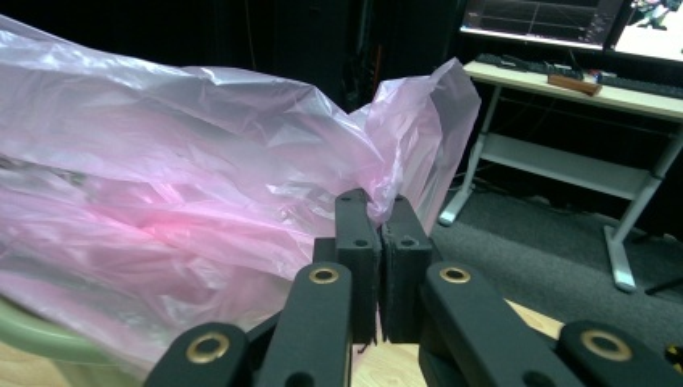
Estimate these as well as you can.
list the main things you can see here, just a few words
pink plastic bag, black gripper, desk, monitors, keyboard, carpet
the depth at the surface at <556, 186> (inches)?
Around 76.6 inches
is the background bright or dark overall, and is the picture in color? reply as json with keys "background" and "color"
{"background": "dark", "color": true}
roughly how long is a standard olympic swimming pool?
50 meters
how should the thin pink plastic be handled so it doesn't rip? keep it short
pinch firmly, pull slowly and gently
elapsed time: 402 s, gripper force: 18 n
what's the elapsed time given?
402 s
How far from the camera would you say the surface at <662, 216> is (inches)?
Around 65.2 inches
